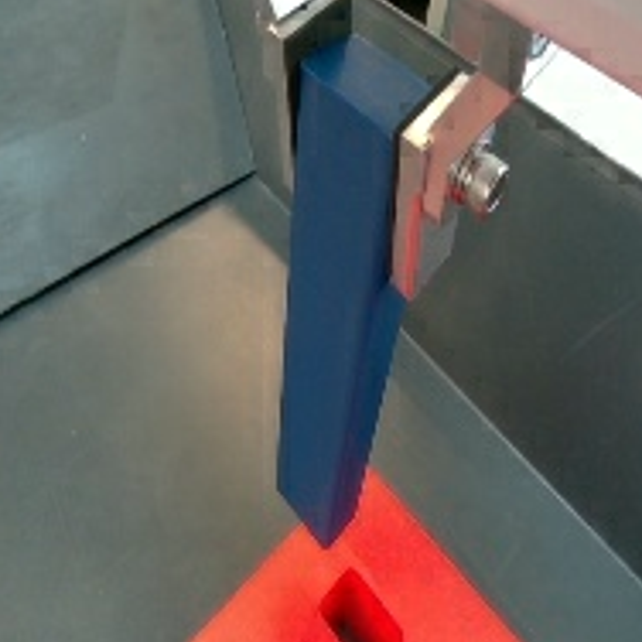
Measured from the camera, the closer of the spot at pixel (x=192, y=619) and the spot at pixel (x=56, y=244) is the spot at pixel (x=192, y=619).
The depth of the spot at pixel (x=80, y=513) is 31.1 cm.
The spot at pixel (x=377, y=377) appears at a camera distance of 16.8 cm.
